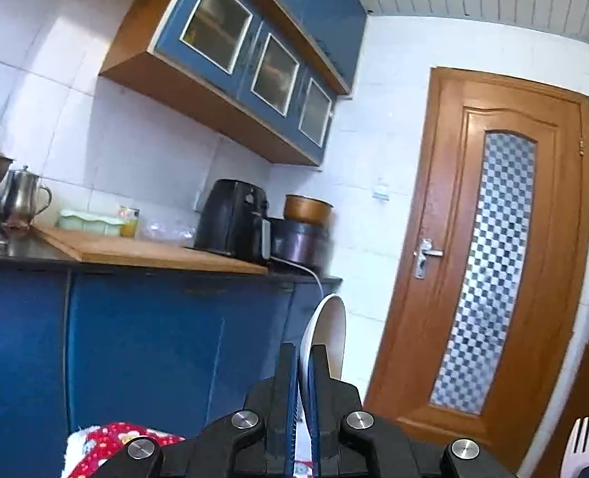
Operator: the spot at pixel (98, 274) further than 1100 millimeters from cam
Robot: no
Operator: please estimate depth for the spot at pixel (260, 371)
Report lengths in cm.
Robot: 113.4
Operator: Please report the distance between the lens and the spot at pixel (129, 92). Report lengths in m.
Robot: 1.013
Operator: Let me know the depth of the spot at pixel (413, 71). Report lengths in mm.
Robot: 1545
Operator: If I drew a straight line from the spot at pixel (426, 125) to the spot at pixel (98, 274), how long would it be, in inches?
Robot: 58.9
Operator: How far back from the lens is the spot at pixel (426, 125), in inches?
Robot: 58.1
